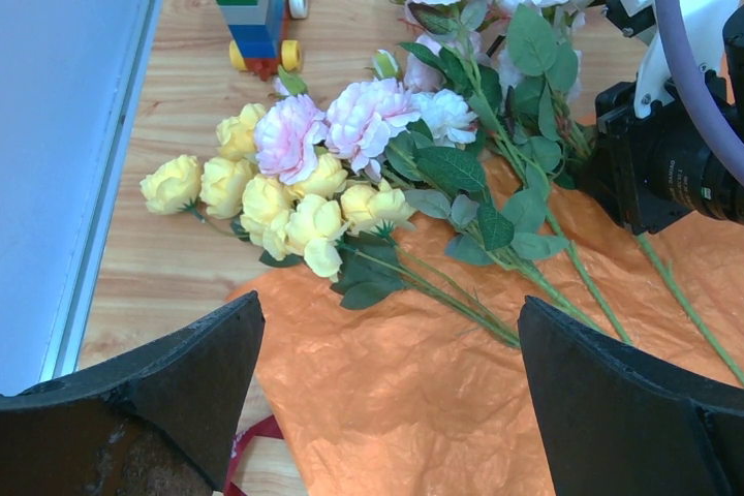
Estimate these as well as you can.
- gripper to the toy block car at pixel (x=262, y=51): go left or go right?
- left
- Compute the lateral displacement of the orange-yellow paper at pixel (x=397, y=392) from the center of the fingertips.
- right by 0.4cm
- How much more must the gripper move forward for its fingers to be level with the toy block car at pixel (x=262, y=51)?
- 30.4cm
